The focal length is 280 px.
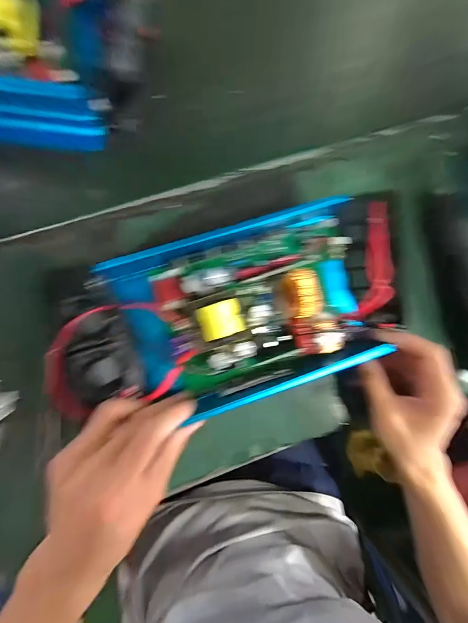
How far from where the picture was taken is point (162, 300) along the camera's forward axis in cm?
24.6

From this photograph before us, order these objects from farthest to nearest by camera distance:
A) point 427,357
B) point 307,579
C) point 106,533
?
point 307,579
point 427,357
point 106,533

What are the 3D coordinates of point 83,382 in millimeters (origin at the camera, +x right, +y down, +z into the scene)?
(-115, 54, 214)

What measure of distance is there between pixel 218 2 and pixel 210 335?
1.885ft

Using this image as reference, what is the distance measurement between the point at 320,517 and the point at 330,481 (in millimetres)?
63

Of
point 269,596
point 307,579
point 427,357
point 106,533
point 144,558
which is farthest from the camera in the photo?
point 144,558

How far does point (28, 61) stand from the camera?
0.248 m

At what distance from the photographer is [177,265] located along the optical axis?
0.255 metres

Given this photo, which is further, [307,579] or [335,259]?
[307,579]

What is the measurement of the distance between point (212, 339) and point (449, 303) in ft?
0.846

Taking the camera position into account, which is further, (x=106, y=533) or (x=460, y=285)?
(x=460, y=285)

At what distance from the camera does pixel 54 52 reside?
25.2 cm

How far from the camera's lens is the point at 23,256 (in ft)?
0.810

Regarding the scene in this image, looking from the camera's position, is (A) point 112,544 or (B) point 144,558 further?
(B) point 144,558

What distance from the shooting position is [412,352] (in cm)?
24.6

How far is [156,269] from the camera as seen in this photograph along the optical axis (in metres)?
0.253

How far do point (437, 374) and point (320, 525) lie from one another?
10.96 inches

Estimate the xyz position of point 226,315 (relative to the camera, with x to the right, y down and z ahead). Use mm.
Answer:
(-6, 4, 240)

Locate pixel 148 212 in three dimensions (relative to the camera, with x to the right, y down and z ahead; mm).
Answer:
(-83, -97, 273)

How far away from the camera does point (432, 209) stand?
297 mm

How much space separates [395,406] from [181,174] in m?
0.371

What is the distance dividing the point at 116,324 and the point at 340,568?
415 millimetres

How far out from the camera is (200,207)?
0.917 feet
